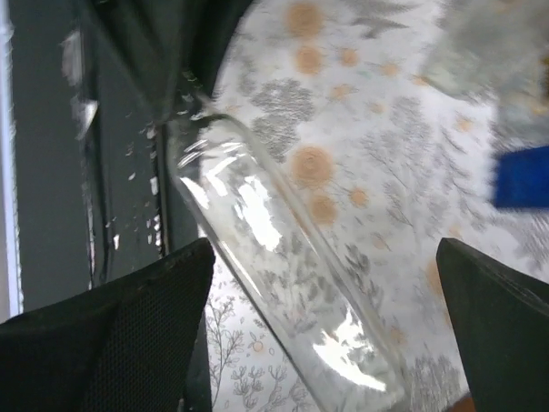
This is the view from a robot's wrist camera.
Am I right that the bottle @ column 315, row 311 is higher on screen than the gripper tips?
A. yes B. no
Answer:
B.
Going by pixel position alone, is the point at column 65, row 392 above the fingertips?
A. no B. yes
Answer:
A.
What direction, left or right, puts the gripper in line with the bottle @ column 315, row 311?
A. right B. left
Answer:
B.
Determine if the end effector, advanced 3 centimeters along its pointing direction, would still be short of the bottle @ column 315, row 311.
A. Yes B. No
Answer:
A.
